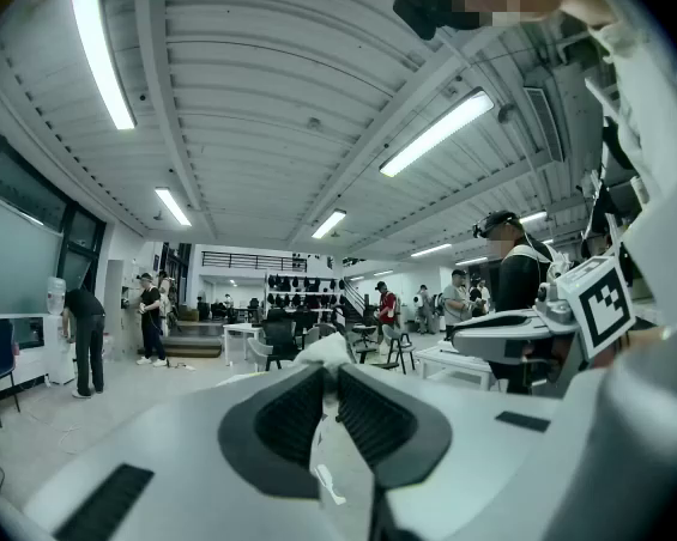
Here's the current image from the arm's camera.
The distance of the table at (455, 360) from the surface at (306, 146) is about 2.37 metres.
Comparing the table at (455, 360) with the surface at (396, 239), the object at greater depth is the surface at (396, 239).
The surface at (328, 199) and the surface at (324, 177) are 0.35 metres apart.
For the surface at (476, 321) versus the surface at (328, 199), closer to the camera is the surface at (476, 321).
